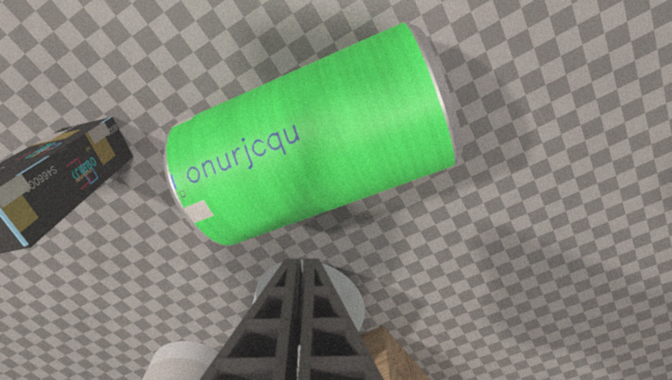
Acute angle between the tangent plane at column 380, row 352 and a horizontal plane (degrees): 90°
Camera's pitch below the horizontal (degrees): 61°
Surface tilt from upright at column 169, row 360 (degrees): 1°
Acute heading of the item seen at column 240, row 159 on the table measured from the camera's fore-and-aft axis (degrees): 67°
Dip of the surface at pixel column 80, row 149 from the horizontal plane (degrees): 90°
